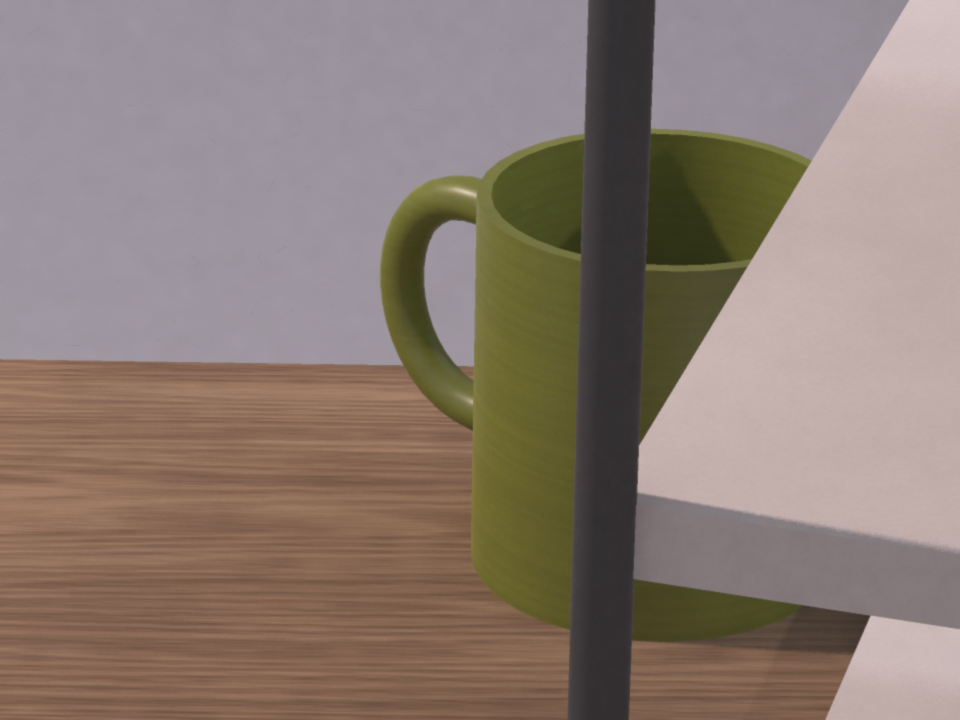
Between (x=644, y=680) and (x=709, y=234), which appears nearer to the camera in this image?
(x=644, y=680)

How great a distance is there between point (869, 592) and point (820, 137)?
3123 millimetres

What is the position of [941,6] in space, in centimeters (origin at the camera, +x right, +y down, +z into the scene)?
(8.7, -6.7, 71.1)

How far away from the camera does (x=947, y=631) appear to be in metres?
0.77

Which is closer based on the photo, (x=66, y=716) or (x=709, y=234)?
(x=66, y=716)

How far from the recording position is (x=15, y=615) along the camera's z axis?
0.79 metres

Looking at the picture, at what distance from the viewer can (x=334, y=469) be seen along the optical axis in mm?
855

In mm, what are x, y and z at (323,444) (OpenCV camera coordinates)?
(-36, 19, 867)

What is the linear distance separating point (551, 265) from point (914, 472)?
0.23 metres

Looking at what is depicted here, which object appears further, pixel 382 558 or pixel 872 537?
pixel 382 558

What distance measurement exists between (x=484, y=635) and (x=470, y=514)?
55 millimetres

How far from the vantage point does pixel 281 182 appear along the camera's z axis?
137.37 inches

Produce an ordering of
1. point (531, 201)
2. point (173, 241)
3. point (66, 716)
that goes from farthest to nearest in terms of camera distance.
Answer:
point (173, 241) > point (531, 201) > point (66, 716)

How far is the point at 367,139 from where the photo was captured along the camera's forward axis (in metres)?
3.59

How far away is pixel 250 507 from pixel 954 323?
0.954 feet

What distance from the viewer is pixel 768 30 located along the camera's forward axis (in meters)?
3.89

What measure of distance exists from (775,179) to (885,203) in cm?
19.0

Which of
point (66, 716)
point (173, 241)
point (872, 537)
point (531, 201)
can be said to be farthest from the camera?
point (173, 241)

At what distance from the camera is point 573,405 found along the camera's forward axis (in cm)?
76.7

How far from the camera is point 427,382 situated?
0.84 metres

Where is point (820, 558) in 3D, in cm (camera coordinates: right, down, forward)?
(4.7, 2.7, 51.4)

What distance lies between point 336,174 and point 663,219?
2.69 metres

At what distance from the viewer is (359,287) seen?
10.733 ft
